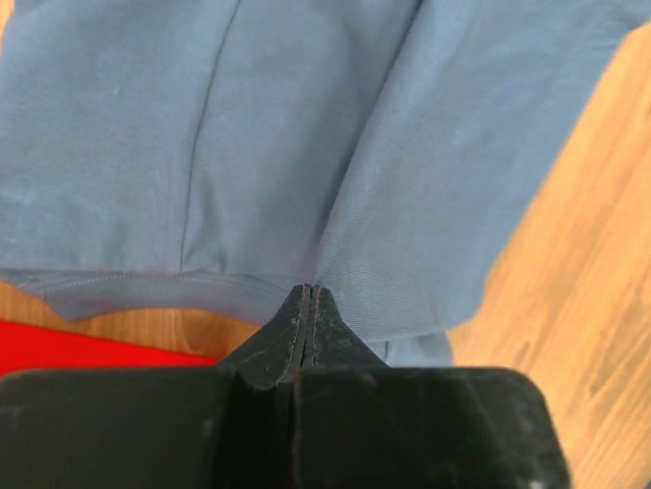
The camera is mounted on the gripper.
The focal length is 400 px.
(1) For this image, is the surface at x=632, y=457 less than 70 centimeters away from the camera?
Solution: yep
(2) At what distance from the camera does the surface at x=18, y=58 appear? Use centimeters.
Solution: roughly 16.5 centimeters
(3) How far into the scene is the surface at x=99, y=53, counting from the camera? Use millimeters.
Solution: roughly 170 millimeters
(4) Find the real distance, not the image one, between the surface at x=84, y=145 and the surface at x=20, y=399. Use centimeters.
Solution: roughly 18.5 centimeters
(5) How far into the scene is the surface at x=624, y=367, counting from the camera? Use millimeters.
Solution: roughly 284 millimeters
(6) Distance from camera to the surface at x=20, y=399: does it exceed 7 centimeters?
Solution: nope
